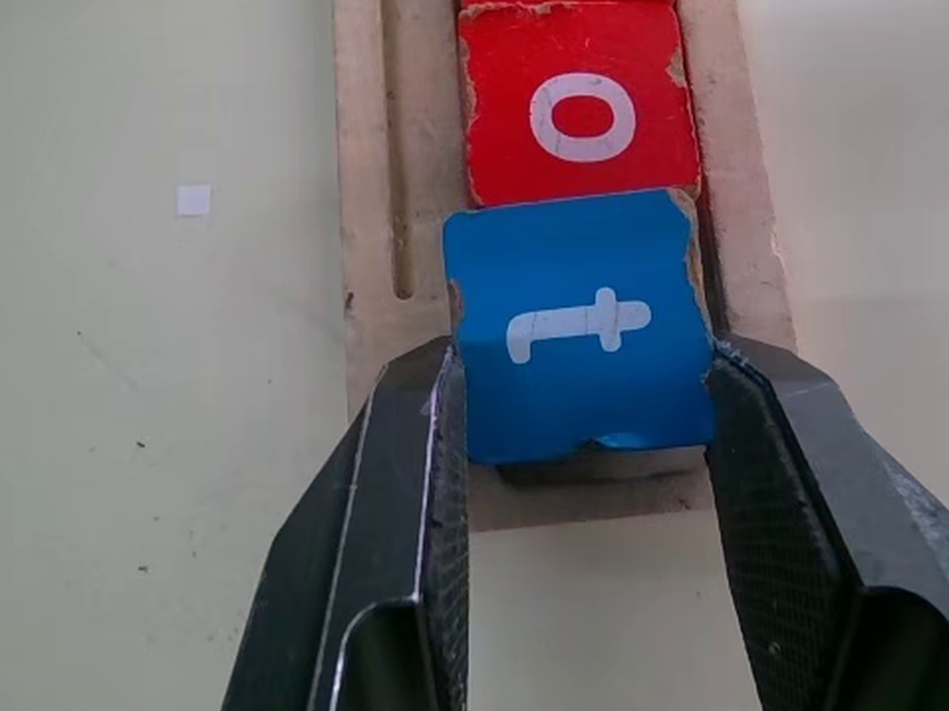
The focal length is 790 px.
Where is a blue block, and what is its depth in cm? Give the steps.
Location: (582, 324)
Endpoints: (458, 341), (703, 314)
Size in pixels = √((703 − 458)² + (341 − 314)²) = 246 px
Physical size ≈ 2.9 cm
Depth = focal length × physical size ÷ size in pixels = 790 × 2.9 ÷ 246 = 9.3 cm
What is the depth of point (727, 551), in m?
0.086
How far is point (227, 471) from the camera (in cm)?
10.7
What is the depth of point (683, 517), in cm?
10.0
